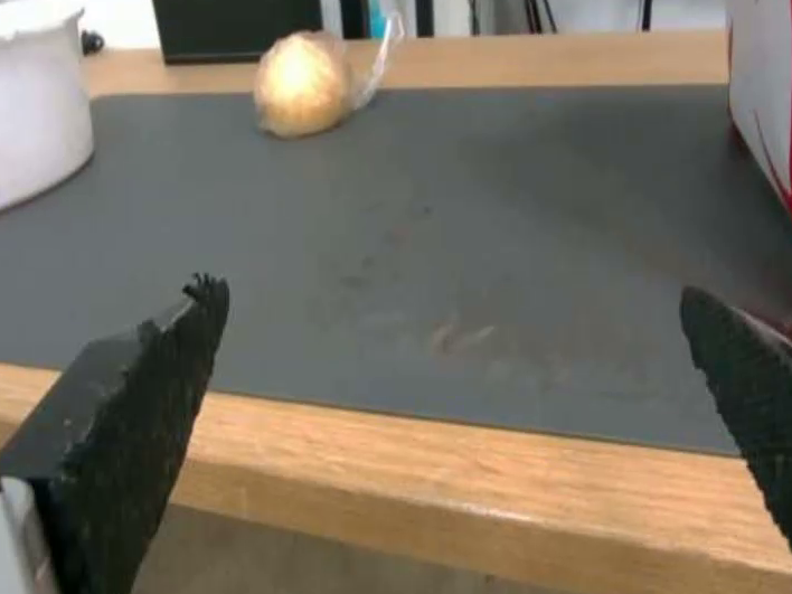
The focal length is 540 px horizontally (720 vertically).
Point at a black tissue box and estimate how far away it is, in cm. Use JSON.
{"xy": [222, 10], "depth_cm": 73.2}
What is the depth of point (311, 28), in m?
0.799
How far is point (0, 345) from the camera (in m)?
0.278
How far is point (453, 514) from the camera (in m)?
0.191
